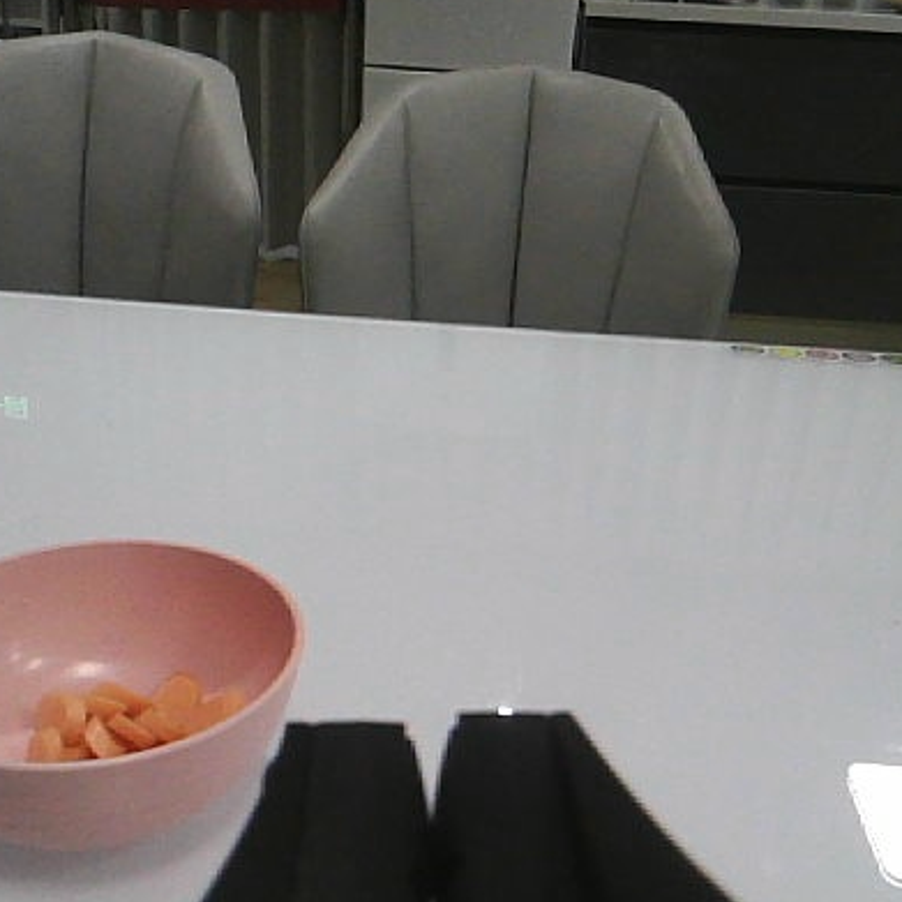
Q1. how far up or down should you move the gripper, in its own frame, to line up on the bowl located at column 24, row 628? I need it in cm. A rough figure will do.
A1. 12 down

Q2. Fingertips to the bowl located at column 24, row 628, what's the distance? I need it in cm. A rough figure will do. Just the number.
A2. 33

